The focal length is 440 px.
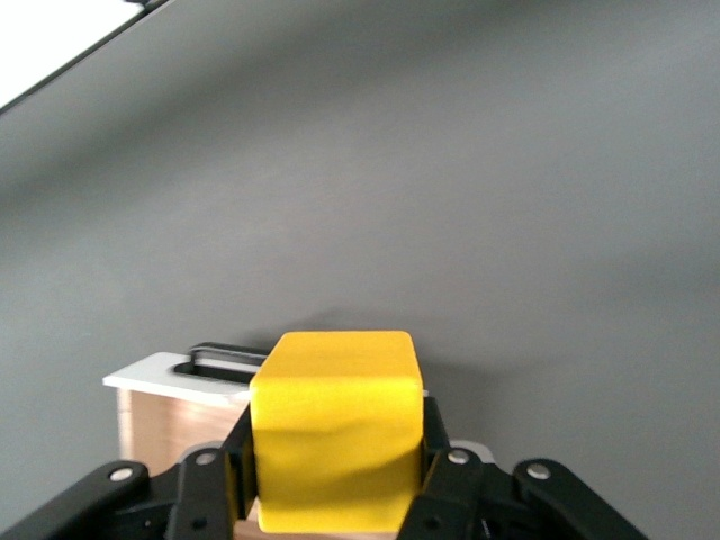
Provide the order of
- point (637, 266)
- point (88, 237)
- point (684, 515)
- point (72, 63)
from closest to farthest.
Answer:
point (637, 266) < point (684, 515) < point (72, 63) < point (88, 237)

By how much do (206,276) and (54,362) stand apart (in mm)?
331

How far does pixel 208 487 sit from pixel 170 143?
54.6cm

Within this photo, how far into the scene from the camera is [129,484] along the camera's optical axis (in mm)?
107

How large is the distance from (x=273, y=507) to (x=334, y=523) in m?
0.02

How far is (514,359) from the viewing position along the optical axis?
1.681 ft

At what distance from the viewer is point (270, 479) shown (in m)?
0.12

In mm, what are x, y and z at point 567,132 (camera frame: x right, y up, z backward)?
(211, 144, -447)

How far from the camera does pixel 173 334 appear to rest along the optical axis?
24.47 inches

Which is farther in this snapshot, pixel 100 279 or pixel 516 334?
pixel 100 279

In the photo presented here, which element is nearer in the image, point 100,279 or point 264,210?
point 264,210

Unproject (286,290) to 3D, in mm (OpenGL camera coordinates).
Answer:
(-99, -25, -563)

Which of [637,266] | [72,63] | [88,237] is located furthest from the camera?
[88,237]

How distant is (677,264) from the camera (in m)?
0.45

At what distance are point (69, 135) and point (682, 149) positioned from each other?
0.74 metres

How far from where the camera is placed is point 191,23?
51.6 cm

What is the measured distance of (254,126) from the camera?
1.722ft

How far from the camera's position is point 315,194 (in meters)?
0.53

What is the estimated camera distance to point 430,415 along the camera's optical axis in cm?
14.0

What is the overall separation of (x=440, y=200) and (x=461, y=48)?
159 millimetres

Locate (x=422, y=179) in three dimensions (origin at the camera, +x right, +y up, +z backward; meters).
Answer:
(0.067, 0.104, -0.493)

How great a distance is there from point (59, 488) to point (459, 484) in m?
0.92

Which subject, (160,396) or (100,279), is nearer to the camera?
(160,396)
